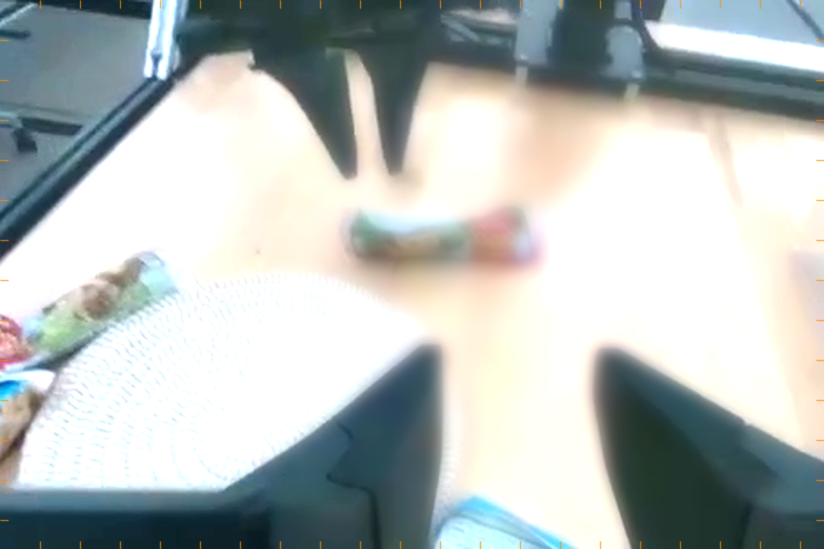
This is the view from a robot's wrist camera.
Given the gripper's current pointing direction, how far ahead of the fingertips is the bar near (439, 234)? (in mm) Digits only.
260
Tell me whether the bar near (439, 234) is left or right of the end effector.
left
